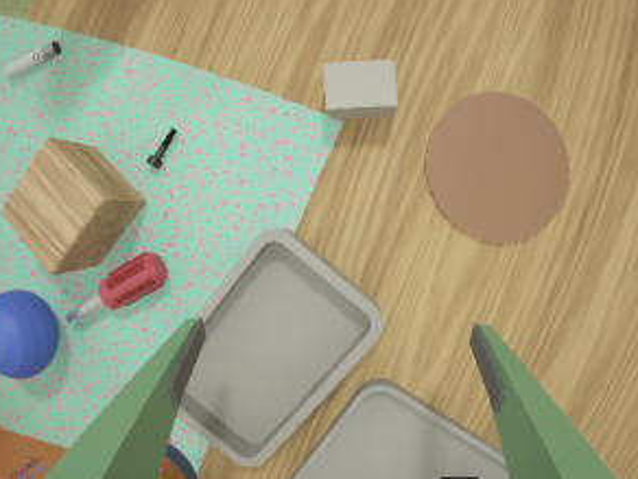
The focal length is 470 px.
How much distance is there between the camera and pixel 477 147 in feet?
0.802

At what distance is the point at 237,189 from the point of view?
0.260 m

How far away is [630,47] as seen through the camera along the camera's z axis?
0.235 meters

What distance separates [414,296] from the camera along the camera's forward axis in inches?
10.07

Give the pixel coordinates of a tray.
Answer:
[274, 346]

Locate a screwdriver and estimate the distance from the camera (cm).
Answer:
(125, 285), 24.8 cm

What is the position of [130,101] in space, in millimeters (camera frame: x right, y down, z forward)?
(-116, -86, 264)

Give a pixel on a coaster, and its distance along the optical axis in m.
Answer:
[497,167], 0.244 m

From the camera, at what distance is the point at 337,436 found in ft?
0.856

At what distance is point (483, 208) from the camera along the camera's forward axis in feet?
0.806

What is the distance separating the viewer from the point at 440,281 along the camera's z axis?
0.833 feet

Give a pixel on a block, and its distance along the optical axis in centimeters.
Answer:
(361, 88), 22.6 centimeters

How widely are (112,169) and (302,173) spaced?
0.114m

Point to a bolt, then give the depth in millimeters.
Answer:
(162,149), 256 millimeters

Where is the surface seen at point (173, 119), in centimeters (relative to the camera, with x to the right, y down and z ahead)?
(-8.5, -7.2, 26.2)

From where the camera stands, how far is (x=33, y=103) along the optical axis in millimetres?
271
